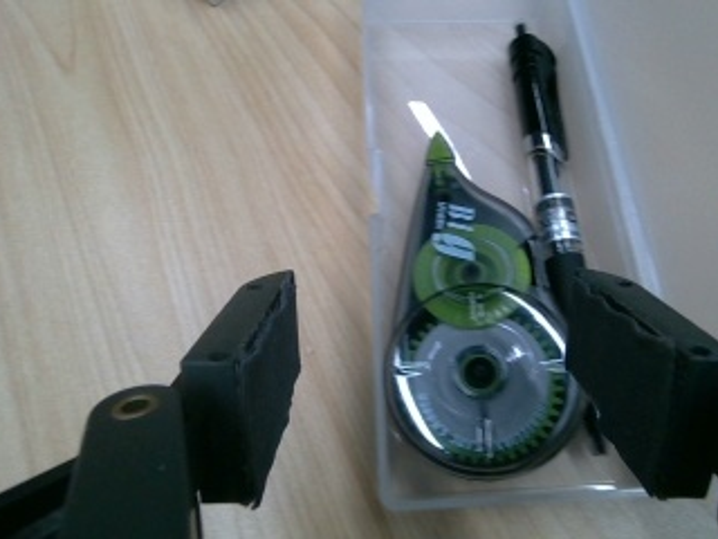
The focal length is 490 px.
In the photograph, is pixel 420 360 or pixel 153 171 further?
pixel 153 171

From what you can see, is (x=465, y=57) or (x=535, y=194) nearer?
(x=535, y=194)

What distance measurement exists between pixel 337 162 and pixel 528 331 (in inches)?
3.27

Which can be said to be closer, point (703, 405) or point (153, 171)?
point (703, 405)

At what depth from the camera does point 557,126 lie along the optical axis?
0.513ft

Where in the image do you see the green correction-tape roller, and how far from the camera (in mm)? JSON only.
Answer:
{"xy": [472, 346], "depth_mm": 126}

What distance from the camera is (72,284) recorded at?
0.15 metres

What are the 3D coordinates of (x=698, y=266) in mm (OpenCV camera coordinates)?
(107, -1, 146)

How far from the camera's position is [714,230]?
0.15m

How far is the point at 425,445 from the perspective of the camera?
11.9 centimetres

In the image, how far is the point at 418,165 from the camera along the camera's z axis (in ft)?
0.54

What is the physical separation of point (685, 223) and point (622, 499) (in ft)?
0.29

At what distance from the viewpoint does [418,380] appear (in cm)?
12.4

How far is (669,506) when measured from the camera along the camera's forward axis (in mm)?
121

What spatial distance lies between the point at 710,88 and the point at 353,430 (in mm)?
177

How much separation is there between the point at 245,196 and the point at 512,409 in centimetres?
10.4

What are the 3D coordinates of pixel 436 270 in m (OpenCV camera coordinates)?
(0.022, 0.000, 0.136)

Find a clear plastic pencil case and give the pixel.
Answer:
[479,68]

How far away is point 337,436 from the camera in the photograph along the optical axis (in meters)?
0.13
